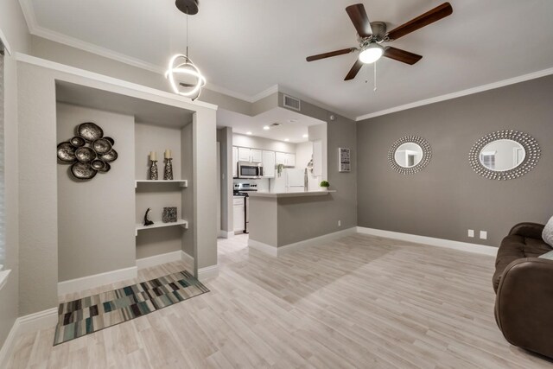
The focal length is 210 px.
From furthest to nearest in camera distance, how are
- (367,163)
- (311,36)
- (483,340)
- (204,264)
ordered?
(367,163)
(204,264)
(311,36)
(483,340)

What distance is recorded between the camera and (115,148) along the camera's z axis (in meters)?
2.67

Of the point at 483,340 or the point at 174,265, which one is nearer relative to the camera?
the point at 483,340

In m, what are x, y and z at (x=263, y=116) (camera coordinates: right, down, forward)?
(-0.23, -1.23, 3.86)

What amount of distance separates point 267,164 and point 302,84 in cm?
283

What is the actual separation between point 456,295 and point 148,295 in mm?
3328

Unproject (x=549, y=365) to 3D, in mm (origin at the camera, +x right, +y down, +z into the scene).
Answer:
(1800, 1198, 1410)

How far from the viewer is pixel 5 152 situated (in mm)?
1496

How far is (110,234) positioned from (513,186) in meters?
5.75

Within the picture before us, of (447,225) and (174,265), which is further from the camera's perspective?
(447,225)

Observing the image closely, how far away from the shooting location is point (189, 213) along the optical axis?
3.06 meters

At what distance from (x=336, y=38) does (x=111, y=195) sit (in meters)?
3.22

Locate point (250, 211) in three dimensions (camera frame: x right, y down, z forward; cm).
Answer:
(-51, 52, 415)

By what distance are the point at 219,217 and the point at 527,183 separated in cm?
538

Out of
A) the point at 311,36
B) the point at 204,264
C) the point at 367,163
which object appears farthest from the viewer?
the point at 367,163

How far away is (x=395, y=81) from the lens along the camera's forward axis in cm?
327

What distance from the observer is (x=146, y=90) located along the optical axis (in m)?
2.40

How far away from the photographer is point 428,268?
300cm

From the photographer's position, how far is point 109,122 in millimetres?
2646

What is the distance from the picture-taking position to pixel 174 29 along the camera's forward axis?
2146 mm

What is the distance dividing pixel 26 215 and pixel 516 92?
610cm

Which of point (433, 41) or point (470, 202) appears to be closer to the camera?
point (433, 41)

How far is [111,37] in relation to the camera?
7.30ft
